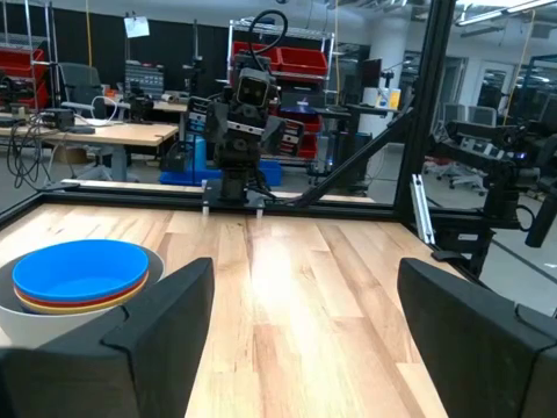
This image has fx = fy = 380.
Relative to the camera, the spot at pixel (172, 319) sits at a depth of 2.9 inches.
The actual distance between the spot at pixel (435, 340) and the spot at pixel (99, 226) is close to 26.3 inches.
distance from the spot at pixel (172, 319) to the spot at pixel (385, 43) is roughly 213.5 inches
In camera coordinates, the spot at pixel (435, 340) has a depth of 3.4 inches.
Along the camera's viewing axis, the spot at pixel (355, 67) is 192.2 inches out.
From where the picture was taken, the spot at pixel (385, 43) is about 191.0 inches away.
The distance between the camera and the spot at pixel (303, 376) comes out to 14.0 inches.
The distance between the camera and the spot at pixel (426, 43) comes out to 30.1 inches.
